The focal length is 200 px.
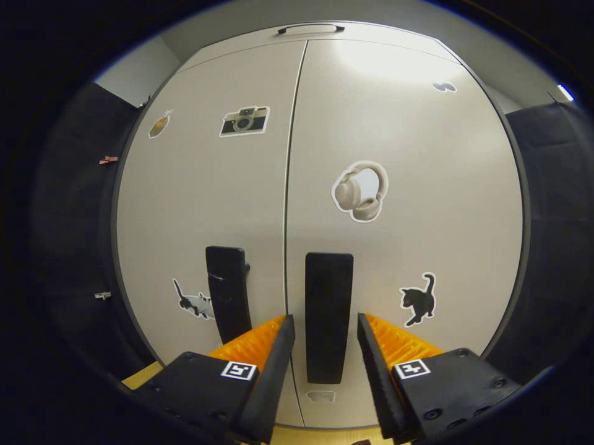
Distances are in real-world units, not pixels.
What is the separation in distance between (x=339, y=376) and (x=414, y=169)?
0.226 metres

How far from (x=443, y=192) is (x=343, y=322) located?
0.487ft

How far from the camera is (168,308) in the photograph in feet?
0.591

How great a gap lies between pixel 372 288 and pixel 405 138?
152 millimetres

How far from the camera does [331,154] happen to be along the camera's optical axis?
153 millimetres

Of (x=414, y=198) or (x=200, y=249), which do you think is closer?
(x=414, y=198)

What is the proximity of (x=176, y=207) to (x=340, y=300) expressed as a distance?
18.1cm

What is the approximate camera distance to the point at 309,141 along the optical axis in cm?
15.7

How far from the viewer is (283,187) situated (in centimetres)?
16.0

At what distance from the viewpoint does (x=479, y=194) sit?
0.126 meters

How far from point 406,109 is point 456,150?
0.068 metres

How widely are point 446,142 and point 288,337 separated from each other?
23.5 centimetres

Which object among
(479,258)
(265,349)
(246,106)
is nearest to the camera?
(265,349)

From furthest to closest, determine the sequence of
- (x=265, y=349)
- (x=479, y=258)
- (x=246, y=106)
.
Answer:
(x=246, y=106)
(x=479, y=258)
(x=265, y=349)

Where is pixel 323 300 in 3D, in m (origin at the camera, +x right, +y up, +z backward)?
(0.018, -0.064, -0.132)

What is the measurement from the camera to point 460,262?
0.129 metres

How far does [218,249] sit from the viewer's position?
13.0 centimetres

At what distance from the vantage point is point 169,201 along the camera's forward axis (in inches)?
7.07

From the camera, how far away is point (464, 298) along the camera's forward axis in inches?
4.93

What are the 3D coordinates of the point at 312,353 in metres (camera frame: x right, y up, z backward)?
(0.008, -0.125, -0.133)

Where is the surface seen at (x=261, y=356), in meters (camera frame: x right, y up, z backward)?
(-0.023, -0.082, -0.084)

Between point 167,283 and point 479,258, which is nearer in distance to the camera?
point 479,258
